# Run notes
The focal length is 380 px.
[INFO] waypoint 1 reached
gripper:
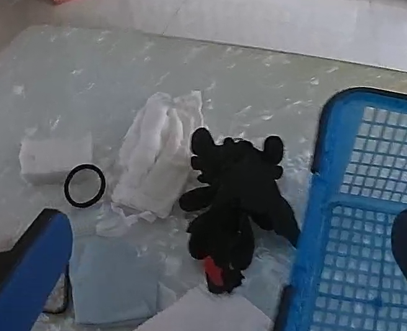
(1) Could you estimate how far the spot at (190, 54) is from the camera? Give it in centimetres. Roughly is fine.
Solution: 50 centimeters
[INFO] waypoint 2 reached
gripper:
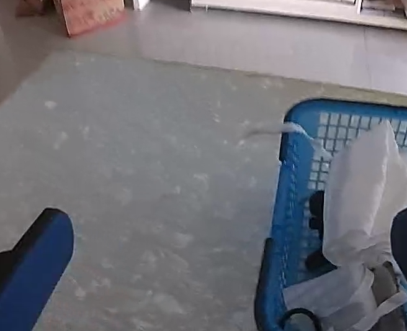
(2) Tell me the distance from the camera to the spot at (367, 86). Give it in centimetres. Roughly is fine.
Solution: 127 centimeters
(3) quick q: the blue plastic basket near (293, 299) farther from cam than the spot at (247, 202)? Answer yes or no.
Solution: no
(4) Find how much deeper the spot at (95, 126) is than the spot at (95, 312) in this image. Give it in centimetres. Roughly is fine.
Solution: 20 centimeters
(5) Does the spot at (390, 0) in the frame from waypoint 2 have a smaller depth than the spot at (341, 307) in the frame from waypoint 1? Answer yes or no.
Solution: no
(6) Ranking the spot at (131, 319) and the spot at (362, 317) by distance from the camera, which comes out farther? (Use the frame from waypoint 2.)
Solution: the spot at (131, 319)
